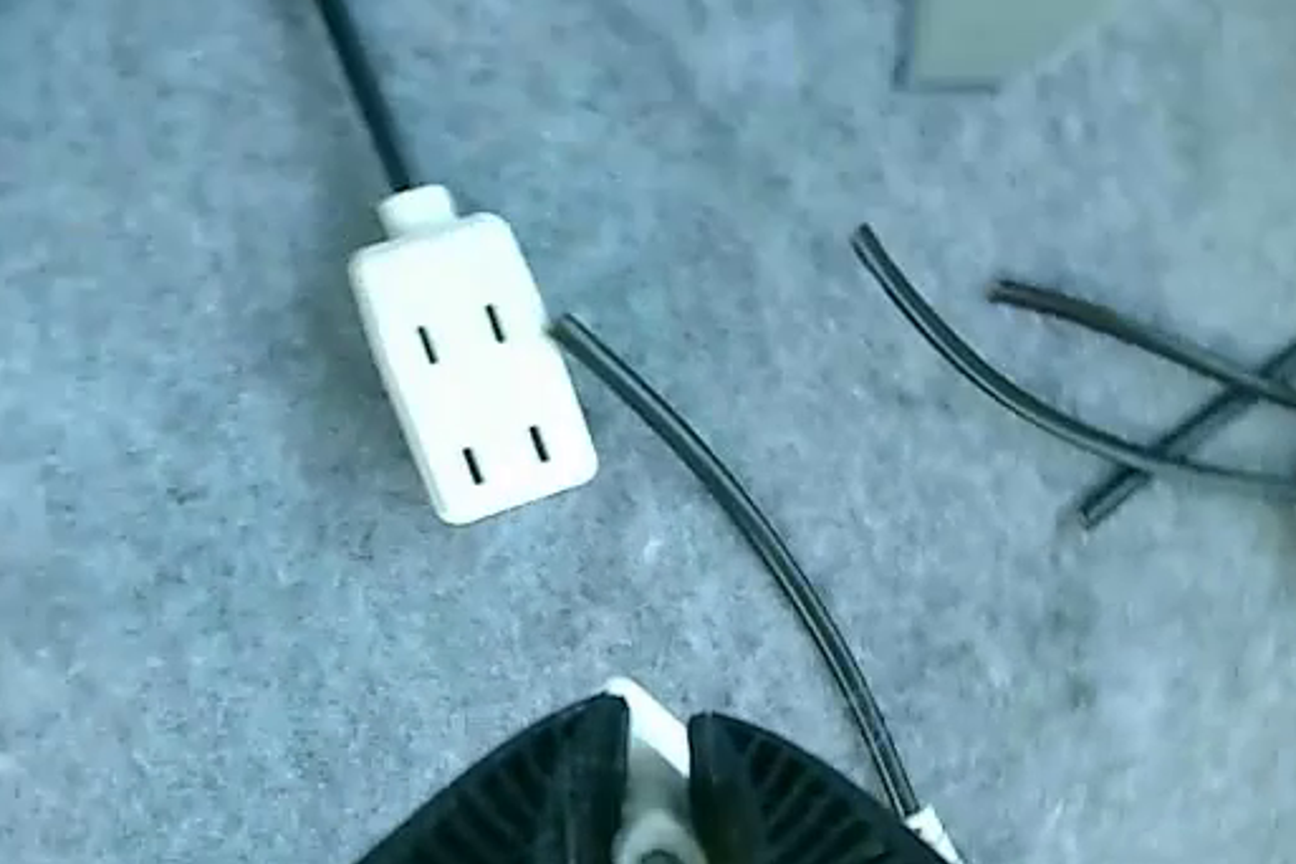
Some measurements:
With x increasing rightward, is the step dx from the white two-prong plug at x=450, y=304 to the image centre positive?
Yes

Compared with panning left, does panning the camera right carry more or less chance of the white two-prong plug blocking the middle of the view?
Less

